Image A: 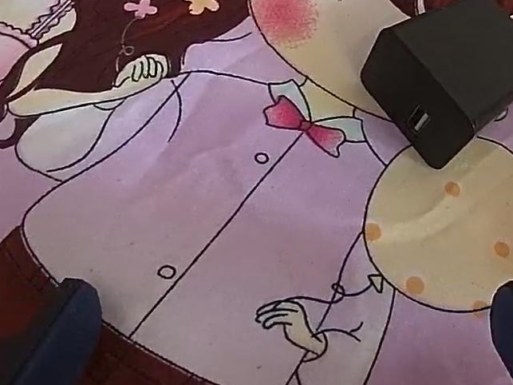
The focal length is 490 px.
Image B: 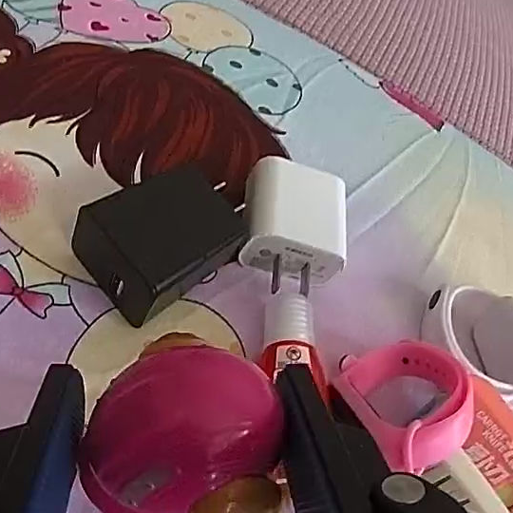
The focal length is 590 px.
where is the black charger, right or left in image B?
left
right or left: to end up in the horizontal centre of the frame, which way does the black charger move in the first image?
left
